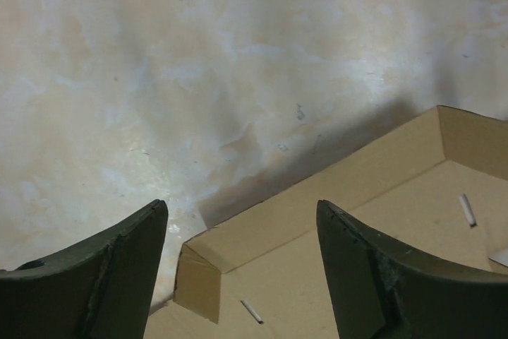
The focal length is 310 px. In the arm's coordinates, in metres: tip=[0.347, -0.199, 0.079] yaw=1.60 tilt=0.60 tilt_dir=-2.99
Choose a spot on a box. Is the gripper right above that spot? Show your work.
Box: pixel (456, 157)
Spot straight below the gripper: (248, 173)
Error right in the image ≈ 0.130 m
Error up in the image ≈ 0.016 m
Image right, in the arm's axes = (cos(yaw), sin(yaw)) = (cos(1.60), sin(1.60)) = (-0.029, 1.000)
Image up, in the arm's axes = (-sin(yaw), cos(yaw)) = (-1.000, -0.029)
Move = error right * image right + error up * image up = 0.130 * (-0.029, 1.000) + 0.016 * (-1.000, -0.029) = (-0.020, 0.130) m
Goal = tip + move = (0.347, -0.199) + (-0.020, 0.130) = (0.327, -0.069) m
Length of the move = sqrt((-0.020)^2 + 0.130^2) = 0.132 m
Lined up (within 0.02 m)? 0.132 >= 0.02, so no
